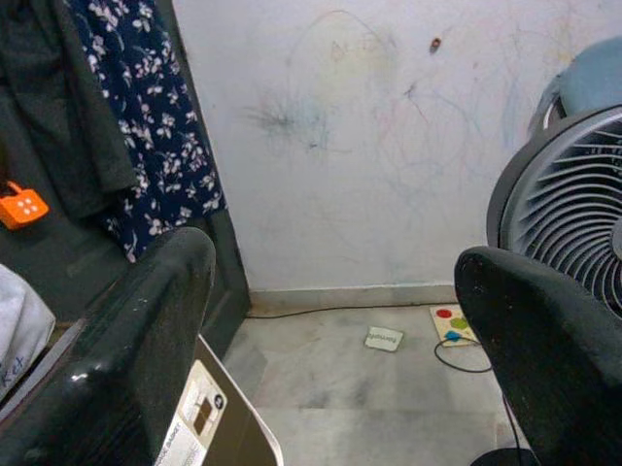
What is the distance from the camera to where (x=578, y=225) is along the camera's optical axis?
40.0 cm

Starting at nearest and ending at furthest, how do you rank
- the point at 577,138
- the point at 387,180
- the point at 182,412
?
1. the point at 182,412
2. the point at 577,138
3. the point at 387,180

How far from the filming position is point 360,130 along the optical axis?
115.2 cm

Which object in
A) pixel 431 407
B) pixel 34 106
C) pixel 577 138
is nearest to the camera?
pixel 577 138

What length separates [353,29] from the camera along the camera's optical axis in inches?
40.96

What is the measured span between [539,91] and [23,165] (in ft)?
3.830

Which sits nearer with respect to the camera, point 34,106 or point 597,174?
point 597,174

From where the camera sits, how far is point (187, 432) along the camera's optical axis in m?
0.295

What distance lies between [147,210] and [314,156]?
1.765 ft

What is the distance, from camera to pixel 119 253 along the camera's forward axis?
2.768 ft

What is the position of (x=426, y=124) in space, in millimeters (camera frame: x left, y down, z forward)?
(-318, -307, 1111)

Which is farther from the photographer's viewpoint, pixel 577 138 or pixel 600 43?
pixel 600 43

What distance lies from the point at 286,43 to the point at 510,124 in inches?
25.76

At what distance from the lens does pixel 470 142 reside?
1109 mm

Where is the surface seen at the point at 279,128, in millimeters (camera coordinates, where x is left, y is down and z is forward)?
(103, -317, 1192)

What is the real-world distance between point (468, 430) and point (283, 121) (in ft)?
3.120

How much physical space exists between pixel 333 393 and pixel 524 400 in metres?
1.068

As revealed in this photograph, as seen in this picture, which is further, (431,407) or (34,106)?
(431,407)

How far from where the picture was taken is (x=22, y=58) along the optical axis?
0.624 m

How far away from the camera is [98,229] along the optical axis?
798 mm

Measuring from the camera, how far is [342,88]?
111.2 centimetres

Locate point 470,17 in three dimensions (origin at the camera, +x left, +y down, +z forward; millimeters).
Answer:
(-395, -542, 983)

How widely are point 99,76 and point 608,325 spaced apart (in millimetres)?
874
